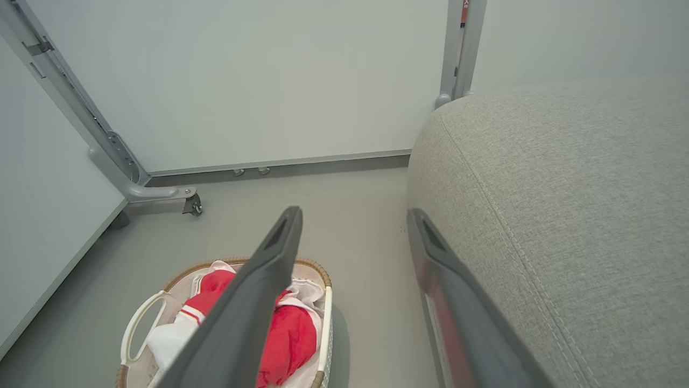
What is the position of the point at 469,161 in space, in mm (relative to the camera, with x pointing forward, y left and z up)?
(313, -150, 38)

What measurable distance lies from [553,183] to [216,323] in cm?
29.0

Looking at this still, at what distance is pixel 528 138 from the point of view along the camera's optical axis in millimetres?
293

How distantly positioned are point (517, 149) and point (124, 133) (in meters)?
0.972

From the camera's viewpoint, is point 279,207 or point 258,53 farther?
point 279,207

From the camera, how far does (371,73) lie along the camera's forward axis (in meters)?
0.643

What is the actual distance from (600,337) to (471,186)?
167 millimetres

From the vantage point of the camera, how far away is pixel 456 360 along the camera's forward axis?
63 mm

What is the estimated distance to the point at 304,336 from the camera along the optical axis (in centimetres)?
38.9

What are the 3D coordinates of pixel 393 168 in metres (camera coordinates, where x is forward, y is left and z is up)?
(0.837, -0.160, 0.076)

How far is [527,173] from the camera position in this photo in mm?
259

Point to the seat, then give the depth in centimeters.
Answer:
(566, 205), 22.1 centimeters

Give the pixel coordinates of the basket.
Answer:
[140, 323]

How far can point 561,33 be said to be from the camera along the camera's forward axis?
0.572m

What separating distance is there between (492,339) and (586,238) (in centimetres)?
20.7

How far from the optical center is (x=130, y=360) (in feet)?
1.168

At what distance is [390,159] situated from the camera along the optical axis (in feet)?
2.865

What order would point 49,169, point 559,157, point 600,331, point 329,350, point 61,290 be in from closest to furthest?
1. point 600,331
2. point 559,157
3. point 329,350
4. point 49,169
5. point 61,290

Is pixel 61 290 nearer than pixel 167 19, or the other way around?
pixel 167 19

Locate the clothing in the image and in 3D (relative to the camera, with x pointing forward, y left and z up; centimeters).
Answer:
[290,333], at (38.3, 7.7, -20.5)
